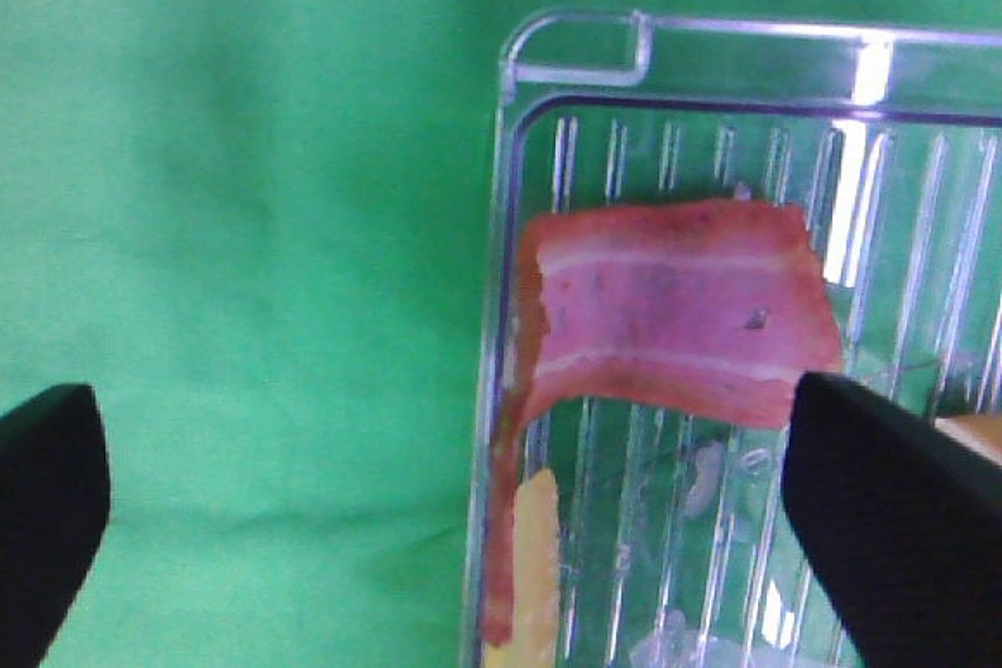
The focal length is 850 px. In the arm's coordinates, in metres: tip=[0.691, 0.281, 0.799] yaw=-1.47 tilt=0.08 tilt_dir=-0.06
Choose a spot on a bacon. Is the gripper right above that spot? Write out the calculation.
Bacon: pixel (674, 340)
Going straight down, the gripper lands at: (435, 274)
Gap right in the image ~ 0.051 m
Gap up in the image ~ -0.011 m
Image right, in the arm's axes = (cos(yaw), sin(yaw)) = (cos(-1.47), sin(-1.47)) = (0.101, -0.995)
Image up, in the arm's axes = (-sin(yaw), cos(yaw)) = (0.995, 0.101)
Move = gap right * image right + gap up * image up = 0.051 * (0.101, -0.995) + (-0.011) * (0.995, 0.101) = (-0.006, -0.052) m
New position = tip + move = (0.691, 0.281) + (-0.006, -0.052) = (0.685, 0.229) m
Distance to move = sqrt((-0.006)**2 + (-0.052)**2) = 0.052 m
Lined up (within 0.02 m)? 0.052 >= 0.02, so no
